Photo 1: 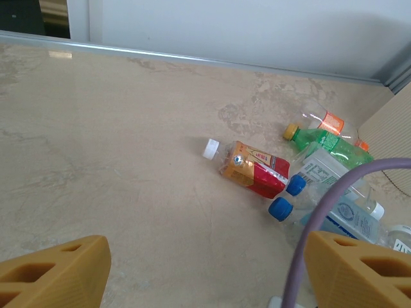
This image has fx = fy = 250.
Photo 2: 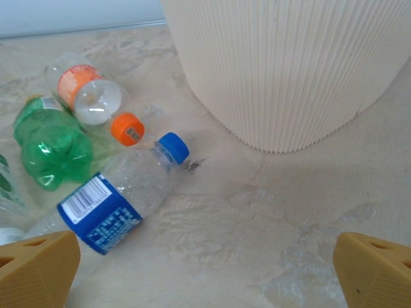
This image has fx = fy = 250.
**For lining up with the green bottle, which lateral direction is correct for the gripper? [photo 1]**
right

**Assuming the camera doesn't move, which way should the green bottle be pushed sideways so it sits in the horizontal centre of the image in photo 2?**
right

